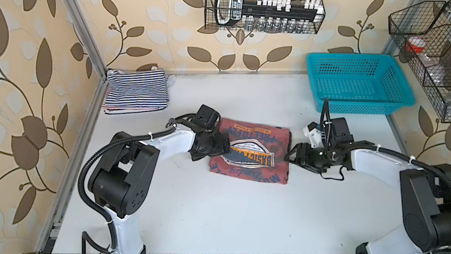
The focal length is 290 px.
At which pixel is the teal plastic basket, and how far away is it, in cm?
(360, 84), 119.3 cm
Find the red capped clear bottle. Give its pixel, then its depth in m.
(432, 68), 0.716 m
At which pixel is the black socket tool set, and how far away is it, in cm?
(264, 13), 86.3 cm
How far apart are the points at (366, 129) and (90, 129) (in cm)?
103.5
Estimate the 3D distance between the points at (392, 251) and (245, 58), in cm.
83.8
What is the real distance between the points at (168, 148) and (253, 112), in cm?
53.7
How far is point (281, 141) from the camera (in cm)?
98.5
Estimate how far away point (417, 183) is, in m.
0.474
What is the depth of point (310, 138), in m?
0.876
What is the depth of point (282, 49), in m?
1.170
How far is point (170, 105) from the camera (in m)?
1.136
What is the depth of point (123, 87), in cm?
110.6
